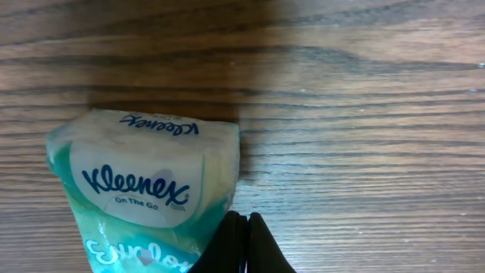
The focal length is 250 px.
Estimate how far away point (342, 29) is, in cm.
7.5
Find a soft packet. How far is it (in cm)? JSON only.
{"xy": [145, 166], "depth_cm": 7.1}
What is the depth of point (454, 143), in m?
0.096
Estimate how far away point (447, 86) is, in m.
0.084
